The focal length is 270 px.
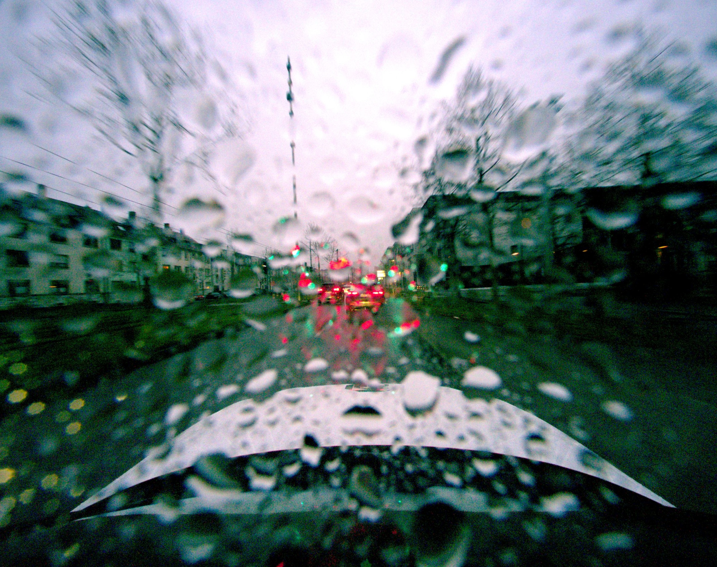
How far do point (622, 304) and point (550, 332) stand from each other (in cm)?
760

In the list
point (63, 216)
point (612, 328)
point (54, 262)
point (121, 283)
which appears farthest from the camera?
point (121, 283)

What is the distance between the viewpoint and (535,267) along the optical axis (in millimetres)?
66835

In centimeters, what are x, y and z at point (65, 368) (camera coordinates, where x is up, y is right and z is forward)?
(-146, -511, 459)

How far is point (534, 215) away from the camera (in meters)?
12.1

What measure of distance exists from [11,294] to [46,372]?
40.4 m

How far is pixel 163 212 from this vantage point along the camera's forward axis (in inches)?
293

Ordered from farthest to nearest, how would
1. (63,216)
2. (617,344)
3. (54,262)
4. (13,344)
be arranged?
(63,216), (54,262), (13,344), (617,344)

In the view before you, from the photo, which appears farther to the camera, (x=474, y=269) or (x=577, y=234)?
(x=474, y=269)

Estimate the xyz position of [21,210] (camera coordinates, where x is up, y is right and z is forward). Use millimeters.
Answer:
(7874, -38452, 30145)

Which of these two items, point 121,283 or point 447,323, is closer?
point 447,323

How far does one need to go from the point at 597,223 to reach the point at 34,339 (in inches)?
1037

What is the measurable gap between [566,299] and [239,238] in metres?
33.7

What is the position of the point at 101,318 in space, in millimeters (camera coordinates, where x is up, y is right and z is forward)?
(-1986, -14551, 14868)

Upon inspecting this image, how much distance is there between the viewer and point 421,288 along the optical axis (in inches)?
1150

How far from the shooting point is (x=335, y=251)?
47.6m

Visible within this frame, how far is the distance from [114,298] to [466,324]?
5110cm

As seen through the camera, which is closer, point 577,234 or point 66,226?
point 577,234

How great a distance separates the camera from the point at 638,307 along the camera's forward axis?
33.1ft

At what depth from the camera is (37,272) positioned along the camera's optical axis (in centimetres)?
3078

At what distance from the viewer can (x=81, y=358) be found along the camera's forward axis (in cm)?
514

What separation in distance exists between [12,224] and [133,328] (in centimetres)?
3536

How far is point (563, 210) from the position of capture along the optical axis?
14.8 metres
